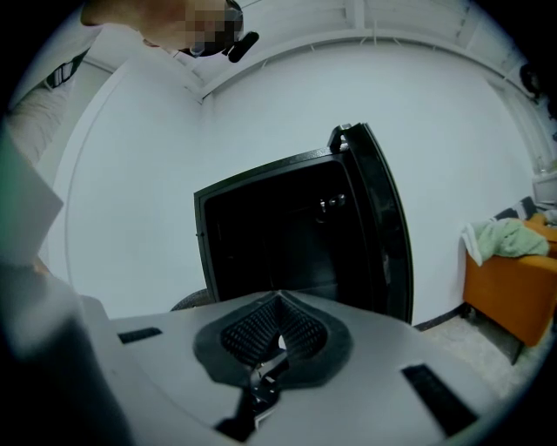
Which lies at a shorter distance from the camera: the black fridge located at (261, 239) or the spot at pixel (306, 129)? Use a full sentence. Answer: In this photo, of the black fridge located at (261, 239) and the spot at pixel (306, 129), the one closer to the camera is the black fridge located at (261, 239).
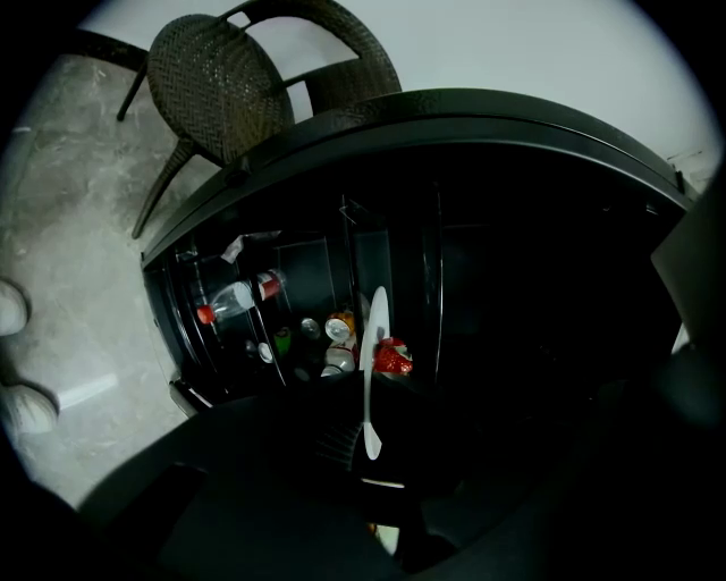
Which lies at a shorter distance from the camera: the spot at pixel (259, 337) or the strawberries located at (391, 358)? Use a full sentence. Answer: In this photo, of the spot at pixel (259, 337) and the strawberries located at (391, 358), the one closer to the camera is the strawberries located at (391, 358).
